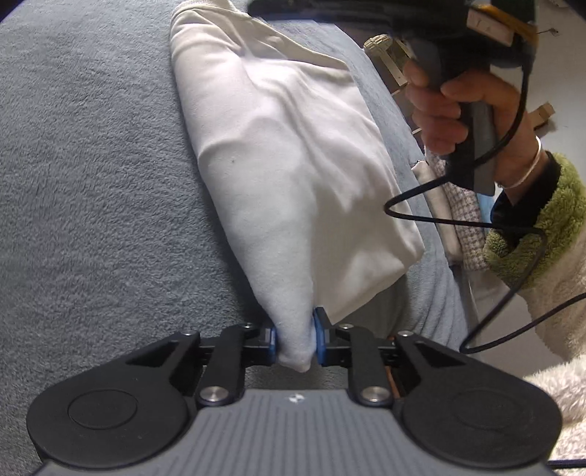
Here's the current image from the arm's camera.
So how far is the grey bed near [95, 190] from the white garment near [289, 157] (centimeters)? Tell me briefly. The distance separating the grey bed near [95, 190] and the white garment near [289, 157] is roughly 10.7cm.
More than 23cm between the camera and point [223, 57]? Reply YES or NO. NO
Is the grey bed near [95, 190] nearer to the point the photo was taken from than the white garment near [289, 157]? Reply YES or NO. YES
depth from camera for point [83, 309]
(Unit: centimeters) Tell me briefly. Looking through the camera, point [83, 309] is about 8.9cm away.
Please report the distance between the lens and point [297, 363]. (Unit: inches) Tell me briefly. From the lens, point [297, 363] is about 4.8in away.
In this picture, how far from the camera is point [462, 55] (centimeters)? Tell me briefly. In camera coordinates, point [462, 55] has a depth of 10.9cm.
